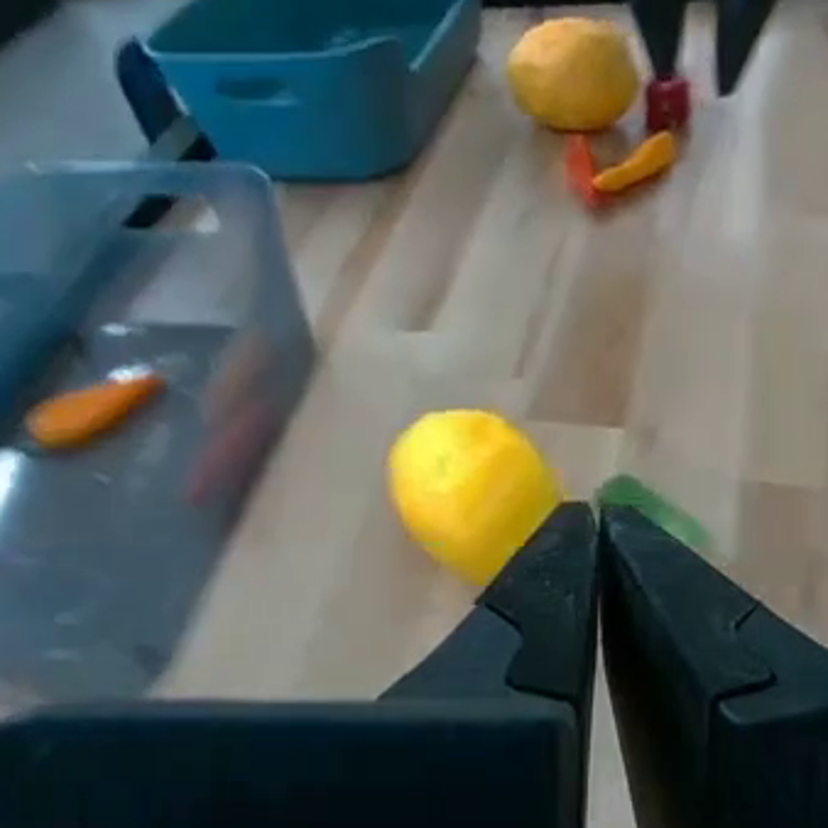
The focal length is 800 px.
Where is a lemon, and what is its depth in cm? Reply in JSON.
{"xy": [469, 483], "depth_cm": 23.6}
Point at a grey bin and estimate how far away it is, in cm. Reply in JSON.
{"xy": [158, 182], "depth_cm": 32.4}
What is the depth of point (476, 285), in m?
0.367
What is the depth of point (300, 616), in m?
0.266
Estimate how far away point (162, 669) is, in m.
0.258
